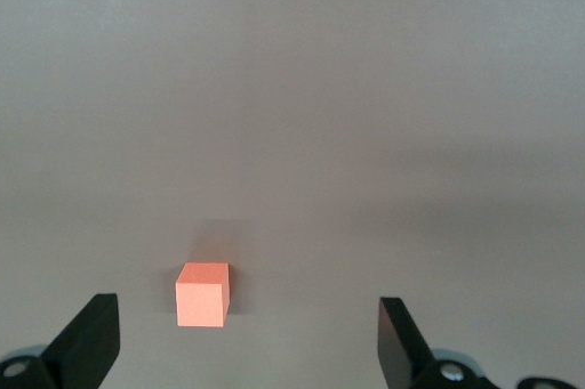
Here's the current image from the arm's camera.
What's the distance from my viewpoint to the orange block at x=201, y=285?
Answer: Somewhere near 0.573 m.
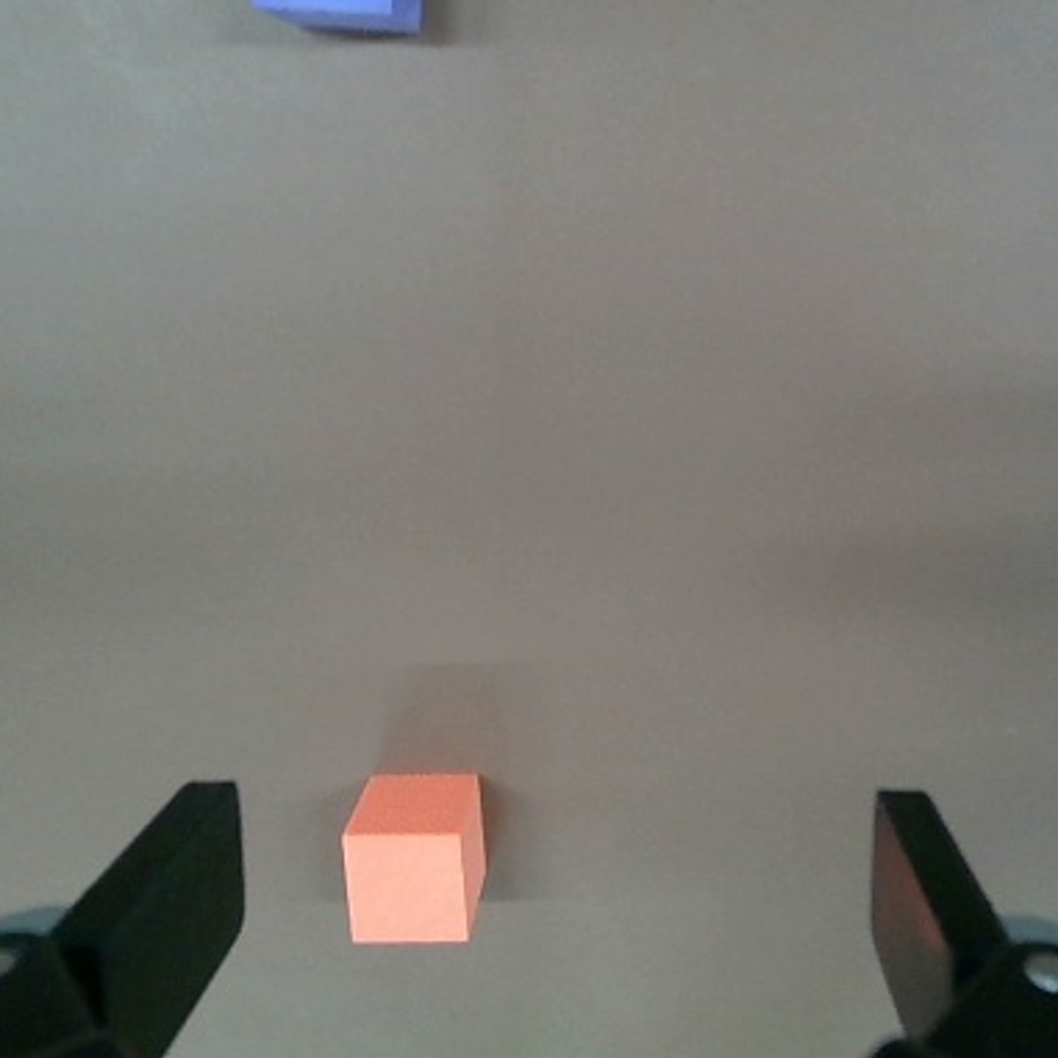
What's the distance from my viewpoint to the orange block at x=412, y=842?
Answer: Somewhere near 0.544 m.
